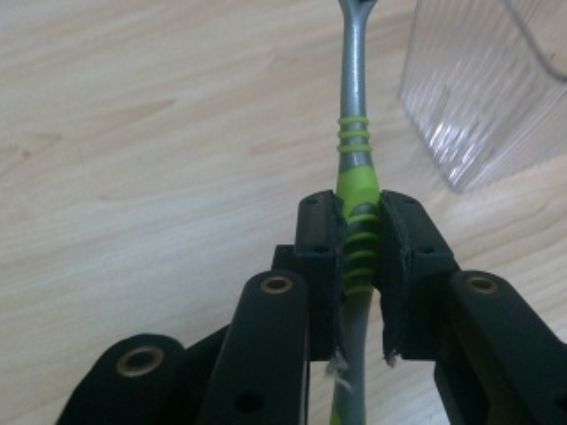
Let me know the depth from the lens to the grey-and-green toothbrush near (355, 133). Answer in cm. About 10.8 cm.
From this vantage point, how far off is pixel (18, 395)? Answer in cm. About 19.9 cm.
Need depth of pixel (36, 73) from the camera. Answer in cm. About 27.0 cm.
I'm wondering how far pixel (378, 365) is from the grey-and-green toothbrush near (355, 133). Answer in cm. About 13.0 cm.
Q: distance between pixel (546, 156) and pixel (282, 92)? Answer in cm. About 16.5 cm.
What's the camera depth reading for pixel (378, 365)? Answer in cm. About 18.8 cm.
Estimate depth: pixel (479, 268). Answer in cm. About 20.1 cm.
